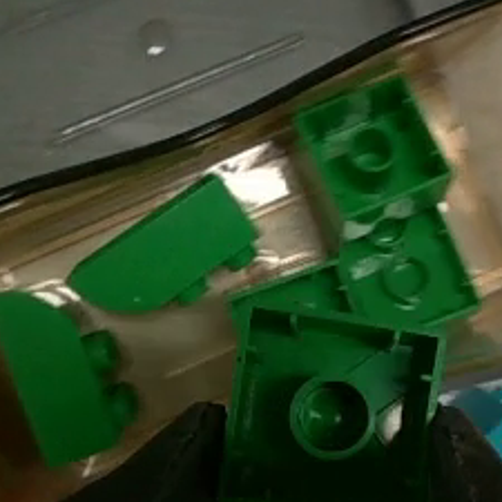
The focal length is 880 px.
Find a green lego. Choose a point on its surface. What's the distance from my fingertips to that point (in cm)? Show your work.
Where the fingertips would meet: at (326, 426), depth ≈ 14.9 cm
Green lego: at (79, 409), depth ≈ 22.3 cm
Forward = object depth − fingertip depth = 22.3 − 14.9 = 7.4 cm
Right of the fingertips ≈ -6.6 cm
Down from the fingertips ≈ 0.4 cm
Total distance = √(forward² + right² + down²) = √(7.4² + (-6.6)² + 0.4²) = 9.9 cm
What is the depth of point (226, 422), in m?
0.135
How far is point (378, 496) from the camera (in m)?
0.136
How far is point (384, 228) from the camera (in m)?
0.244
